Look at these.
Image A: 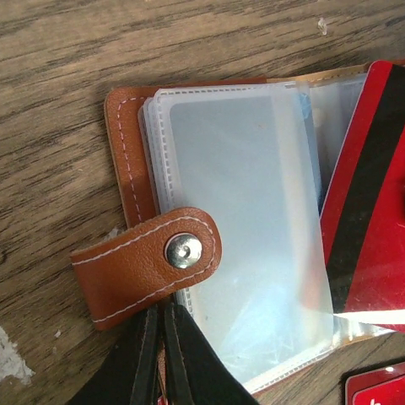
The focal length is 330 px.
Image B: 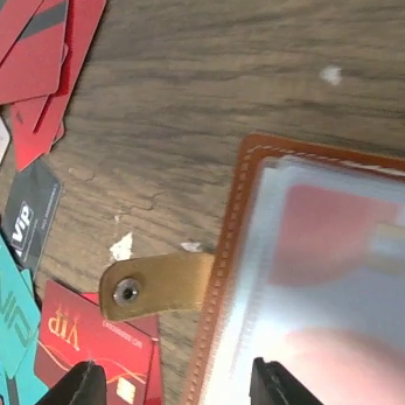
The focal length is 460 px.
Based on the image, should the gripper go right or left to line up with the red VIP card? left
